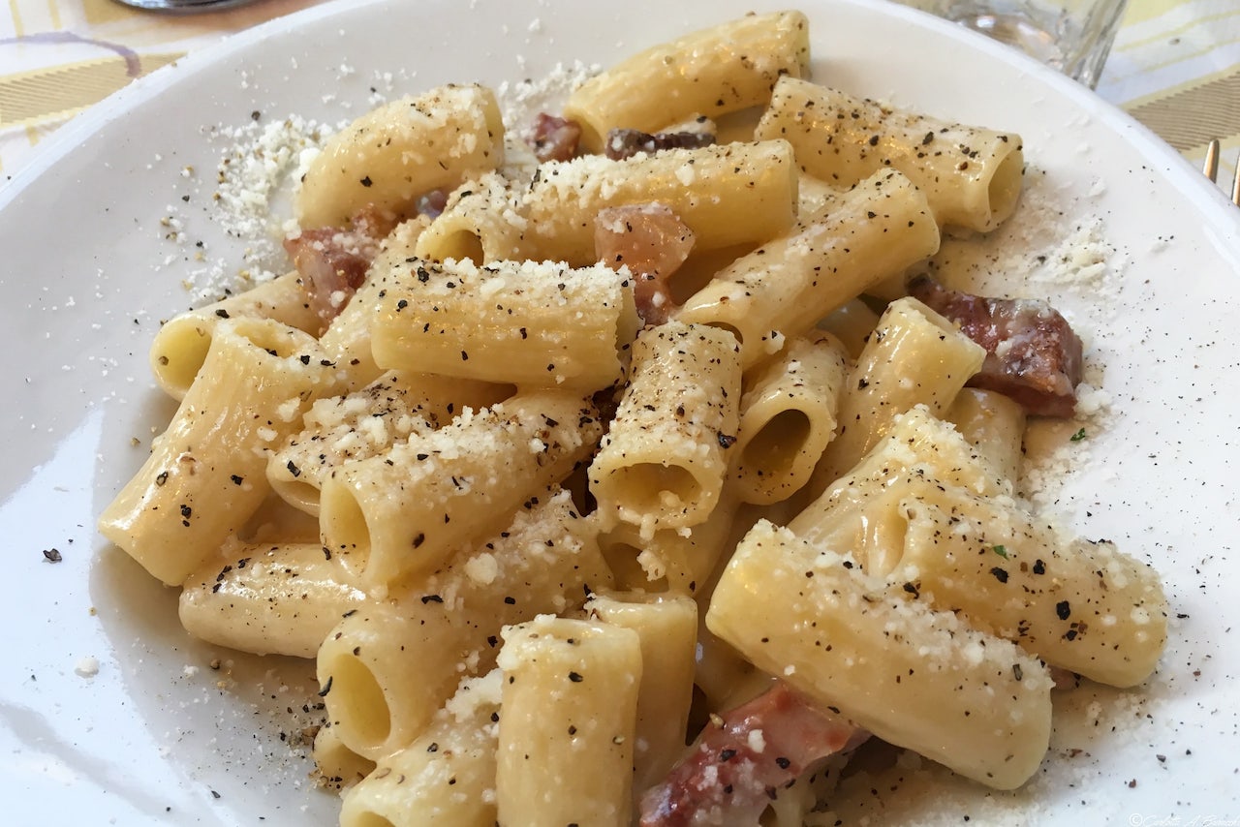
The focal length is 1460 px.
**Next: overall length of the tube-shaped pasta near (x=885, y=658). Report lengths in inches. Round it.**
2 inches.

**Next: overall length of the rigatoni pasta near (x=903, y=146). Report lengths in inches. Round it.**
2 inches.

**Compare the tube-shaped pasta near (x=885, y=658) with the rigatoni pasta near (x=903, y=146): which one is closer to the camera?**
The tube-shaped pasta.

